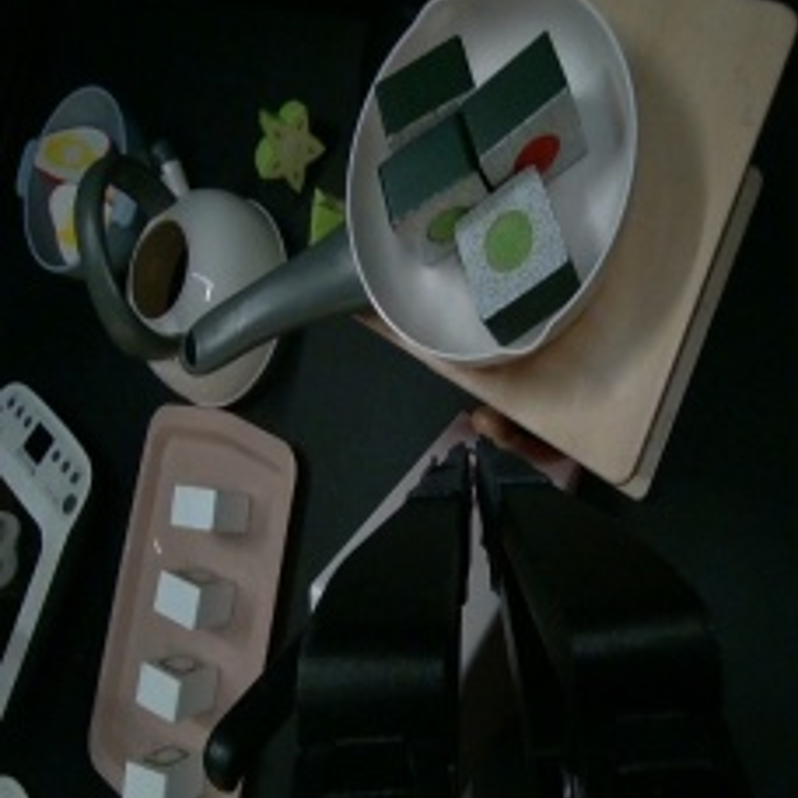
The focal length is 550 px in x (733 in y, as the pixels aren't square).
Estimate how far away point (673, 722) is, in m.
0.071
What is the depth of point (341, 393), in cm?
39.9
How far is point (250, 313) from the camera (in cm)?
24.1
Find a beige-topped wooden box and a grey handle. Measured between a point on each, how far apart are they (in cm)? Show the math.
Beige-topped wooden box: pixel (705, 61), depth ~ 21.4 cm
Grey handle: pixel (320, 281), depth ~ 23.6 cm
Gap across the image ~ 16.8 cm
Depth gap = 23.6 - 21.4 = 2.2 cm
Total distance = sqrt(gap across the image**2 + depth gap**2) = sqrt(16.8**2 + 2.2**2) = 16.9 cm
